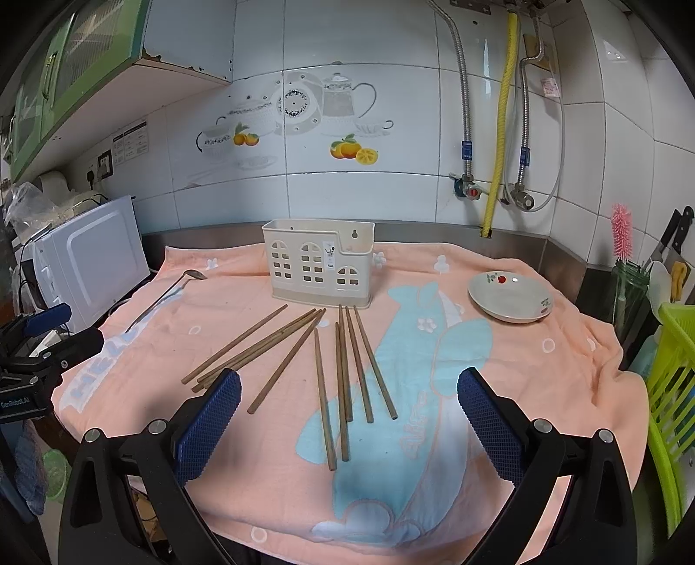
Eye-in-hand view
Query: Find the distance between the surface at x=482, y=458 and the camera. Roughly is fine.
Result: 22 cm
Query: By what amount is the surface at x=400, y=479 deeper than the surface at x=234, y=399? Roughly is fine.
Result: 12 cm
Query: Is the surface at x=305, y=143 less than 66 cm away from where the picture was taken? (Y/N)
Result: Y
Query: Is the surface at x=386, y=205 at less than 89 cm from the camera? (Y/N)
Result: Y
